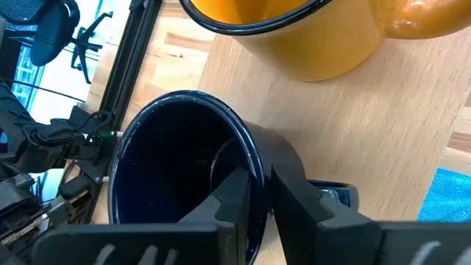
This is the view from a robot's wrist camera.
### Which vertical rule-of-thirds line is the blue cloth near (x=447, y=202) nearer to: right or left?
right

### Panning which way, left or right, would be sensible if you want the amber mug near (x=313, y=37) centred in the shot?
right

